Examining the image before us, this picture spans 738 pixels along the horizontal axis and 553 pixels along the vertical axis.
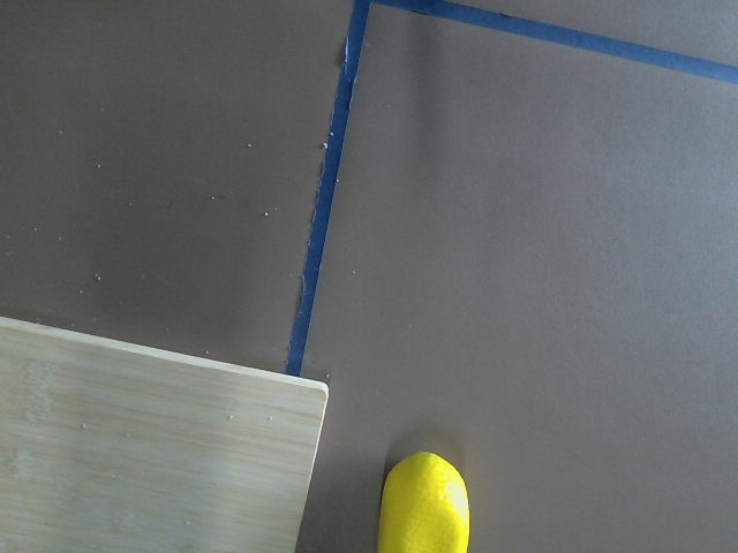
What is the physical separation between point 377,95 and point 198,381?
211mm

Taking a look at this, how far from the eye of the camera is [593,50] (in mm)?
342

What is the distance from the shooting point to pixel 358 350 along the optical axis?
348 mm

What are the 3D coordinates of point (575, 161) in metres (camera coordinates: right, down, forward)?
(0.133, -0.073, 0.346)

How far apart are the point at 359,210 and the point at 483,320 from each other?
0.109 meters

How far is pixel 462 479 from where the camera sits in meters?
0.358

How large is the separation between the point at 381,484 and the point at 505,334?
0.130 meters

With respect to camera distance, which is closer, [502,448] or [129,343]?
[129,343]

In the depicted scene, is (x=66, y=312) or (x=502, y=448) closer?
(x=66, y=312)

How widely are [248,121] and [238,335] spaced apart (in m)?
0.136

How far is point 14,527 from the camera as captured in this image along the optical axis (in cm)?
33.1

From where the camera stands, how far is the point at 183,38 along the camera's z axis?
32.8 cm

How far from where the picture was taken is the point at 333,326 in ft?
1.136

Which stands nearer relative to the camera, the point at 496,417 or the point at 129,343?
the point at 129,343

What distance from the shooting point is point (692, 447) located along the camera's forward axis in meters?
0.366

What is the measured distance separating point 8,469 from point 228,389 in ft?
0.469

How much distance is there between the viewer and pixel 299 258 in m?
0.342

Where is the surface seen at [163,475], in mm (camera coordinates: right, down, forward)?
(-130, 126, 334)

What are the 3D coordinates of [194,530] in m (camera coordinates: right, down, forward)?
(-0.112, 0.163, 0.338)

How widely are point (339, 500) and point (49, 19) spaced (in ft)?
1.161

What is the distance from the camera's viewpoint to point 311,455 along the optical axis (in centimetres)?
34.1
